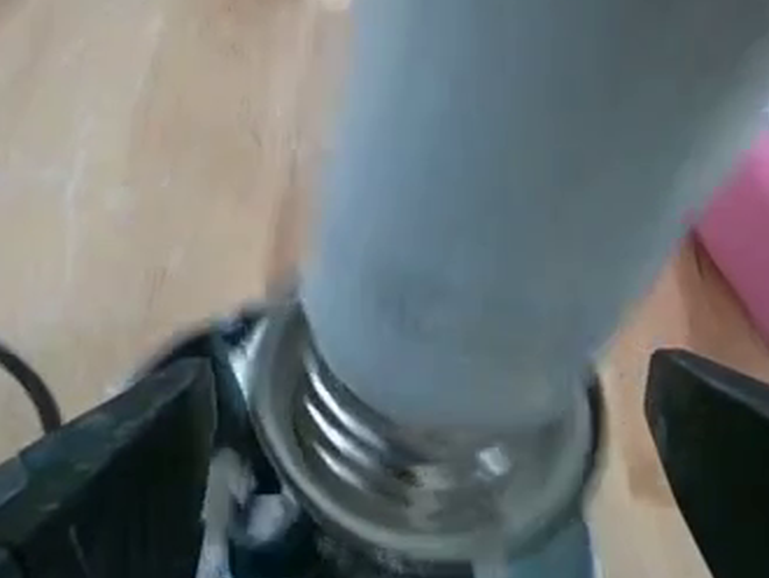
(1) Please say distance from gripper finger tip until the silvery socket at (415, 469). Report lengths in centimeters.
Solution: about 1.1 cm
